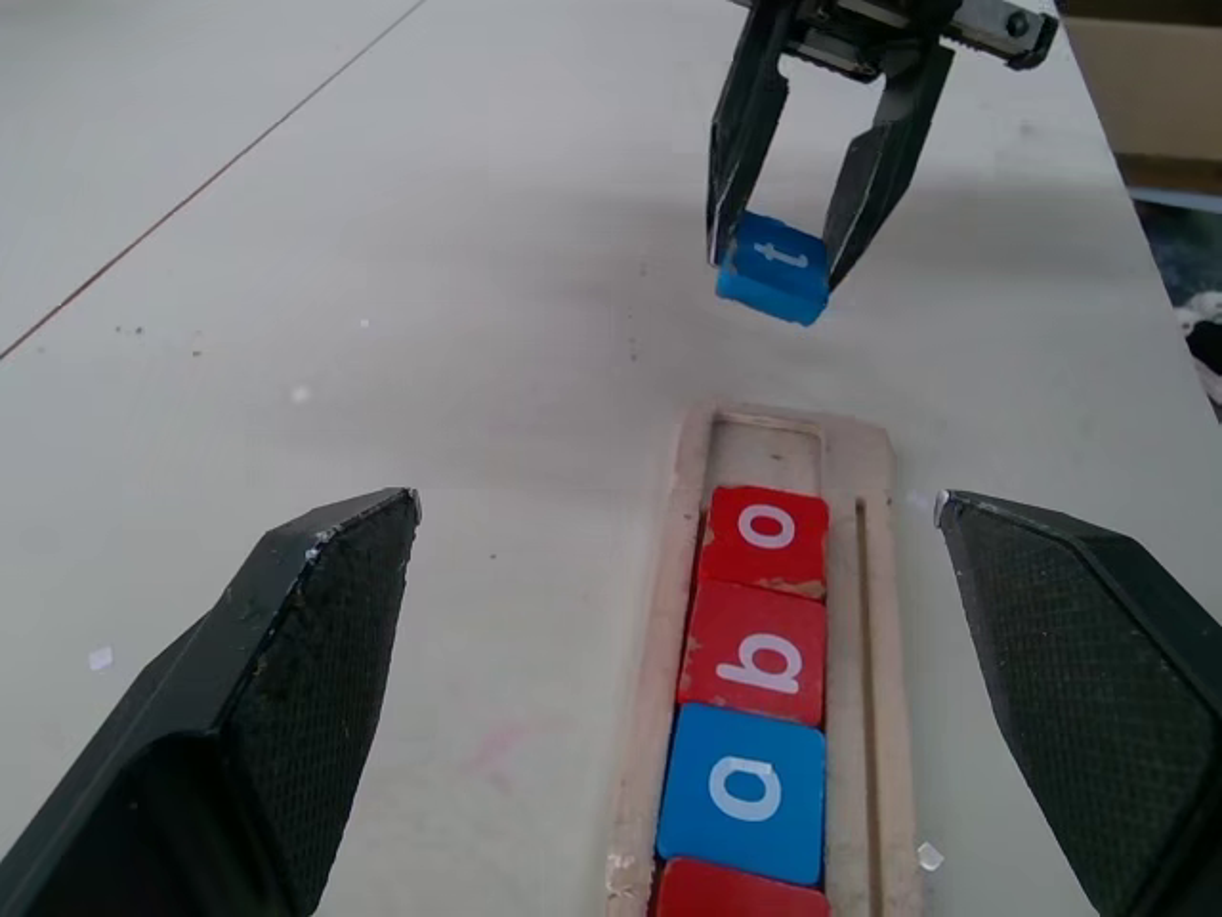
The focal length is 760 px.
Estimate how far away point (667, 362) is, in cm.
24.9
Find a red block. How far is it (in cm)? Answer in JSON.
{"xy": [757, 640], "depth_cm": 17.1}
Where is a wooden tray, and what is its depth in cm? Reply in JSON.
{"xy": [829, 457], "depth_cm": 21.6}
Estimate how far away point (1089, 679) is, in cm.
7.2
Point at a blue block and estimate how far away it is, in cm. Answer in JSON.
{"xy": [745, 774], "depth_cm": 15.2}
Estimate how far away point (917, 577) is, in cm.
19.7
